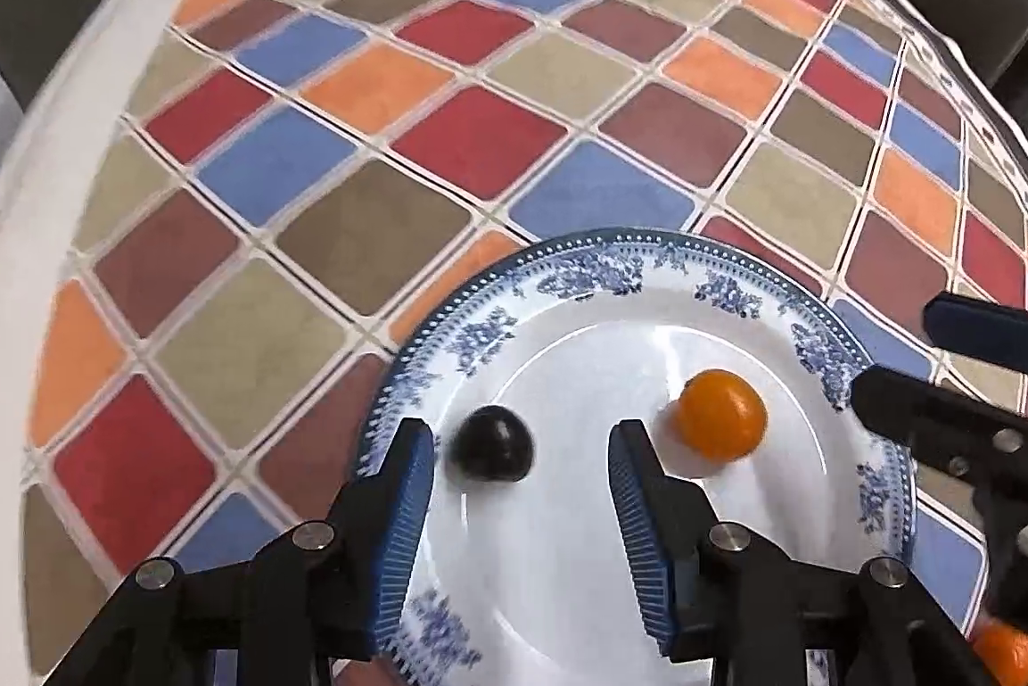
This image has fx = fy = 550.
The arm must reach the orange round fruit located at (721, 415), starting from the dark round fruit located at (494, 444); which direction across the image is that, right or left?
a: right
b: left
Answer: a
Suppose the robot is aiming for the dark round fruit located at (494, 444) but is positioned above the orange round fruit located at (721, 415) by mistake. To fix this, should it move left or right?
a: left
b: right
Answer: a
